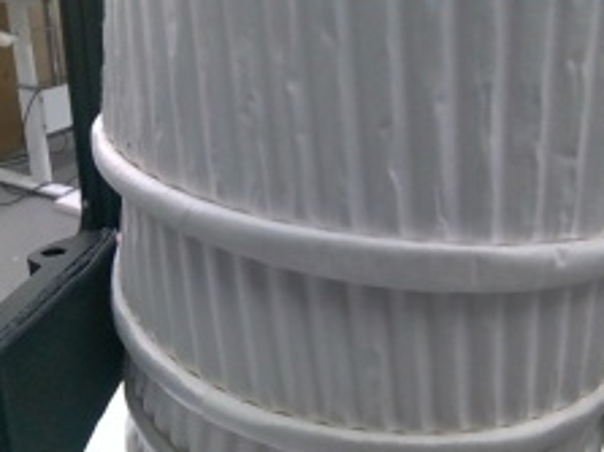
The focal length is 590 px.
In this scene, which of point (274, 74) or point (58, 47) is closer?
point (274, 74)

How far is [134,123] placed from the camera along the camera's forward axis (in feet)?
0.190

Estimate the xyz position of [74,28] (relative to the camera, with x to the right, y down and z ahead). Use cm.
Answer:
(-47.1, -40.9, 123.9)

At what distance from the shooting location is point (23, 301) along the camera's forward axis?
71 mm

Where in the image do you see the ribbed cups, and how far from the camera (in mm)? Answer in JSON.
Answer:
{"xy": [385, 336], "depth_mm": 53}

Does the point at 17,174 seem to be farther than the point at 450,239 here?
Yes

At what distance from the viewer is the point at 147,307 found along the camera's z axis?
0.065m

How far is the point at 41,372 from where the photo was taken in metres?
0.068

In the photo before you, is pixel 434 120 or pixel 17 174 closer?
pixel 434 120

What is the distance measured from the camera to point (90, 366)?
0.256 feet

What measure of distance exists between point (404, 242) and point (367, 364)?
1.3 centimetres

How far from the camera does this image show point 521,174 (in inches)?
1.89

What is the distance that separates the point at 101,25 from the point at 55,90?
965mm

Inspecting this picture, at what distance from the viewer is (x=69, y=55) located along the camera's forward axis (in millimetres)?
1269

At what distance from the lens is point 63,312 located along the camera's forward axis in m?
0.072

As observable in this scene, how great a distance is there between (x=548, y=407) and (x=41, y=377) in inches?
2.22

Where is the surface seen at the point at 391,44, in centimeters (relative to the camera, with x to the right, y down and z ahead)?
(0.7, -1.3, 4.4)
